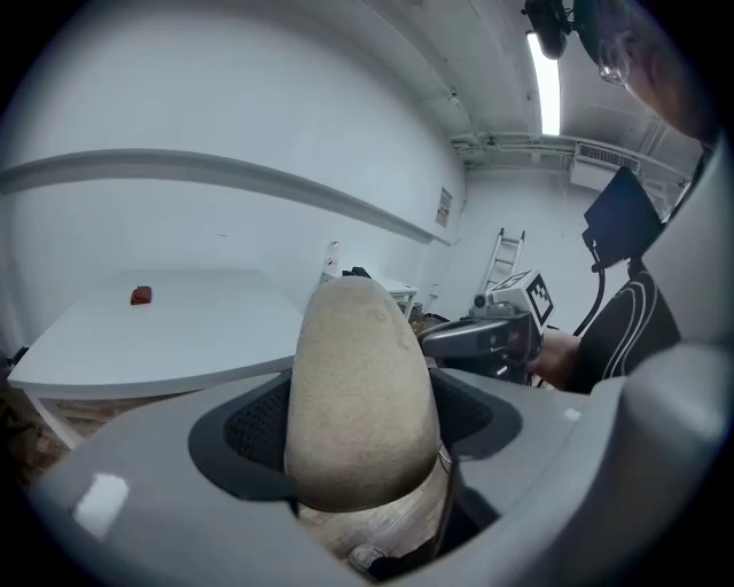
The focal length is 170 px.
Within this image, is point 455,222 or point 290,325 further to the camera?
point 455,222

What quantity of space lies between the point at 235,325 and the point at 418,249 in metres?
2.371

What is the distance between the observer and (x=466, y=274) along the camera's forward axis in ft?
9.068

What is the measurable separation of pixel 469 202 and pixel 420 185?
1.472 m

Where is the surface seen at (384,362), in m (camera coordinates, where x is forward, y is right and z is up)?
(0.069, 0.007, -0.029)

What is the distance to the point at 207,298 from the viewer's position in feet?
1.899

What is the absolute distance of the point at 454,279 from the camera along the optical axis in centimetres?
290.5

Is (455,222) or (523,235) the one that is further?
(455,222)

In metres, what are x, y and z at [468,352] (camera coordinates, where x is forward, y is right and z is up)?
(0.134, 0.088, -0.052)

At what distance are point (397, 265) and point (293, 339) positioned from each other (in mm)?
1900

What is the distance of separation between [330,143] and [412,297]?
153.2 centimetres

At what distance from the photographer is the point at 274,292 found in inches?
32.44

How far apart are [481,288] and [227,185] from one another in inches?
132.40

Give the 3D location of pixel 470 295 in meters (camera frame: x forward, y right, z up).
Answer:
(2.703, 1.762, -0.038)

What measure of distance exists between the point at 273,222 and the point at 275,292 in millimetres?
656

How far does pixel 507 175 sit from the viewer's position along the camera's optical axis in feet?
6.897

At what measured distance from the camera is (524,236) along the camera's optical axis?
203.1 centimetres

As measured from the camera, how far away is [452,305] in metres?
2.933

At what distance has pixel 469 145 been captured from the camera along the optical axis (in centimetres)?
188.1

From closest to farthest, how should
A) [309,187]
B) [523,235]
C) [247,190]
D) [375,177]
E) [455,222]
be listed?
[247,190]
[309,187]
[375,177]
[523,235]
[455,222]

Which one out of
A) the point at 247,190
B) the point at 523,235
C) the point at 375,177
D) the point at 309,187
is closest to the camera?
the point at 247,190

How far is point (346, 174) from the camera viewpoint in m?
1.247
